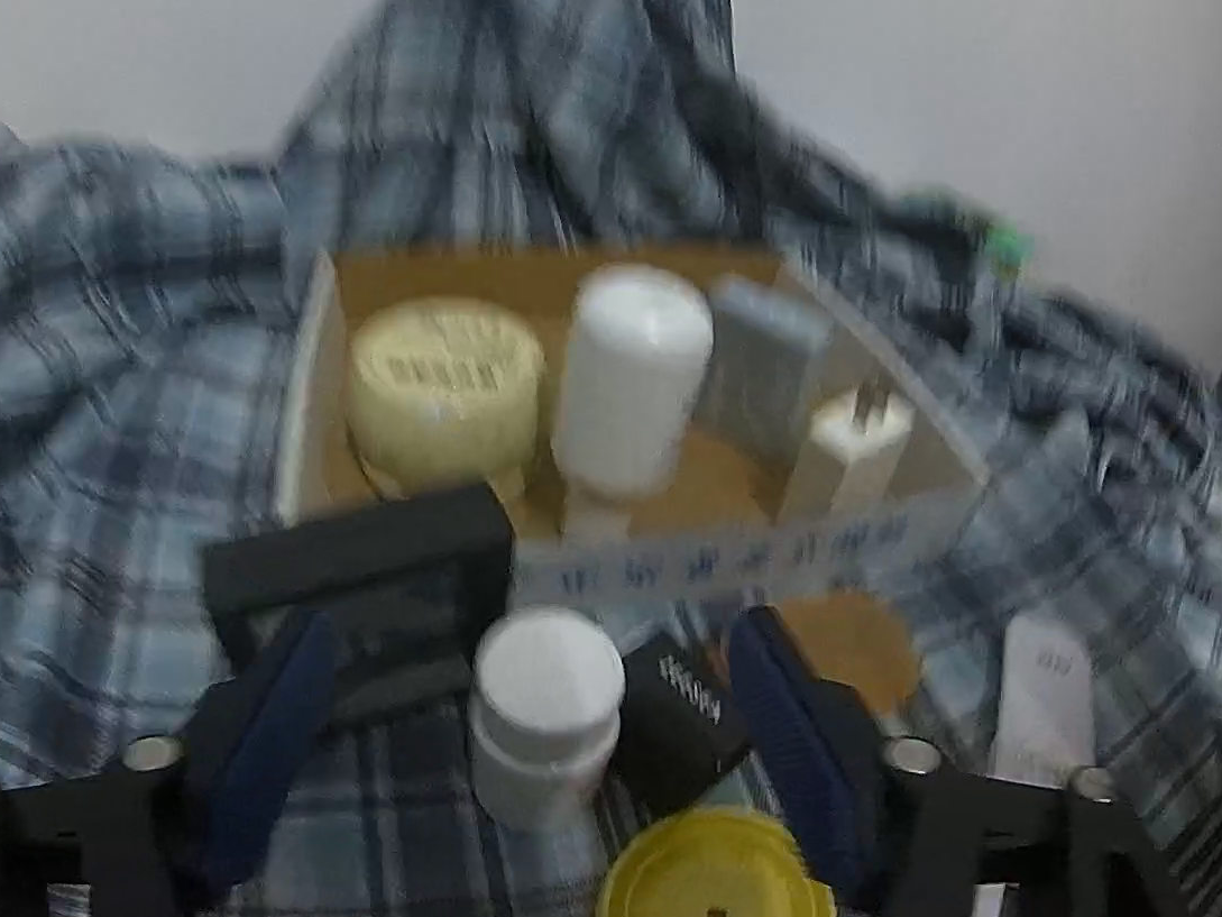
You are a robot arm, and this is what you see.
Which is the far one, the round yellow lid near <718, 913> or the white plug near <853, 452>? the white plug
I need to know which is nearer the camera, the pale yellow round tub near <446, 379> or the tall white bottle near <631, 379>. the tall white bottle
how long is the thing, the tall white bottle near <631, 379>
No need to be exact. Don't use digits. sixty-nine millimetres
Which lies at a shorter distance from the camera: the small white bottle near <547, 716> or the cardboard box near <757, 559>? the small white bottle
the depth at the gray box near <763, 363>? No need to be exact. Don't use digits. two hundred fifty-two millimetres
How wide must the gripper open to fit around the tall white bottle near <631, 379>? No need to be exact. Don't use digits. thirty-nine millimetres
Distance of the little black box near <685, 716> from the lens? No need to be exact. Don't use digits. one hundred fifty-four millimetres
